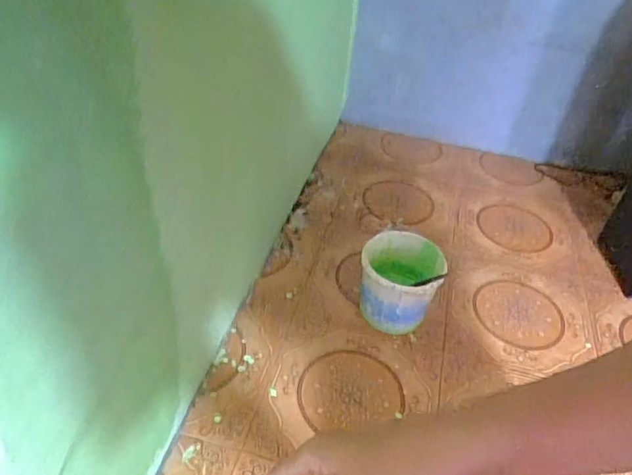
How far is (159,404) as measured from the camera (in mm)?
1106

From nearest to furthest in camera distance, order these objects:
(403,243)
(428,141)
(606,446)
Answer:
(606,446) < (403,243) < (428,141)

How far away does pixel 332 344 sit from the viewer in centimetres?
135.1

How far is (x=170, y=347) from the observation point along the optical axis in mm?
1113

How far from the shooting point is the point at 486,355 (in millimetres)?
1377

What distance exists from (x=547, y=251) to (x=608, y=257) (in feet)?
0.799

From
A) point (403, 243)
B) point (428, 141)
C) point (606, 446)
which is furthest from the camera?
point (428, 141)

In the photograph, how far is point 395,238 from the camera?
4.487ft

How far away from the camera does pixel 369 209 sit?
1729 mm

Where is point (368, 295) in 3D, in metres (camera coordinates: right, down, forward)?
(0.136, 0.148, 1.332)

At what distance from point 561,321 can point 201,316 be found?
0.993 m

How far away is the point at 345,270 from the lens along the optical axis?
4.992ft

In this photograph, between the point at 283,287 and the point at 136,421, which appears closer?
the point at 136,421

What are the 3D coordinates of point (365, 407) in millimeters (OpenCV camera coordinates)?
(115, 395, 1209)

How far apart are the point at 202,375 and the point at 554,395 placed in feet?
3.383

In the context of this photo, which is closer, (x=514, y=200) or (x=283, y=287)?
(x=283, y=287)

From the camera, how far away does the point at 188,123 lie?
79.43 inches

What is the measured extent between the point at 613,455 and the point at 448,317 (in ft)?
3.902

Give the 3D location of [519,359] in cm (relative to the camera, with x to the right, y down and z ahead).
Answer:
(53.9, 32.2, 137.1)

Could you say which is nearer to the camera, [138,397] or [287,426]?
[138,397]

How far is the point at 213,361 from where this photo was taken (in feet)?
4.165

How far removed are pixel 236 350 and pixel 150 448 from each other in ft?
1.004

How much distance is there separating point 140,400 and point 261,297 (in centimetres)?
44.9
